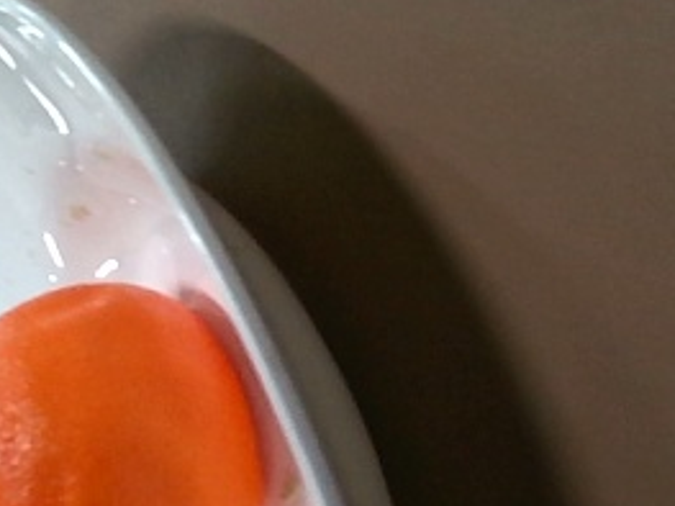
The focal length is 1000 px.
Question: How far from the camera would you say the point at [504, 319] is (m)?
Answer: 0.140 m

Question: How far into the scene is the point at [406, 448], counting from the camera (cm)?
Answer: 17.3 cm

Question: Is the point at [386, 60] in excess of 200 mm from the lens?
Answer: no

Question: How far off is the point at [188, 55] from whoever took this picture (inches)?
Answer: 8.0 in

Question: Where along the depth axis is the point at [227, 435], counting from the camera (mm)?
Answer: 181 mm

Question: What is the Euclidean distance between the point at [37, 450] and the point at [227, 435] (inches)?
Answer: 1.3 in

